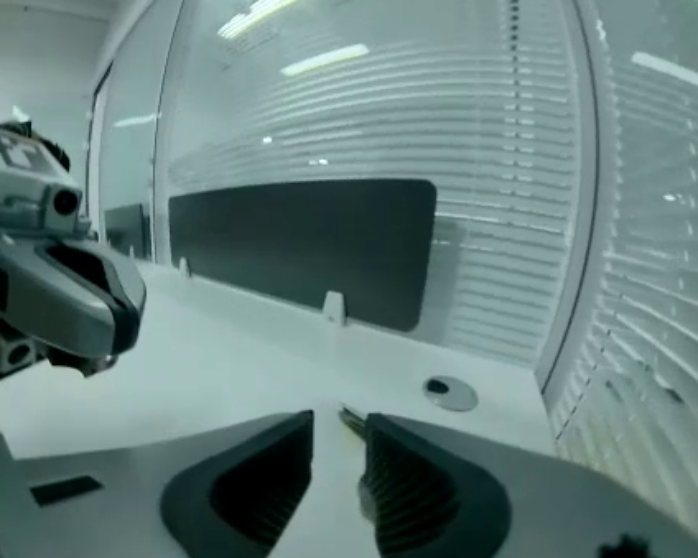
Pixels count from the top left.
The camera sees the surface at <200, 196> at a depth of 0.58 meters.
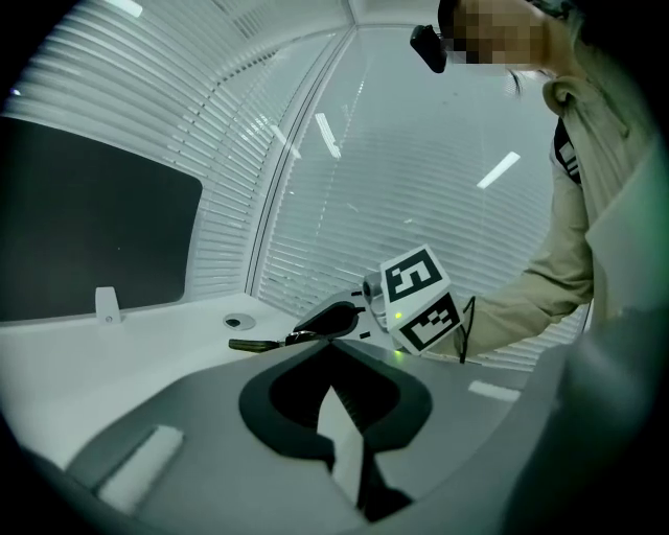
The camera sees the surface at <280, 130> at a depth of 0.40 meters.
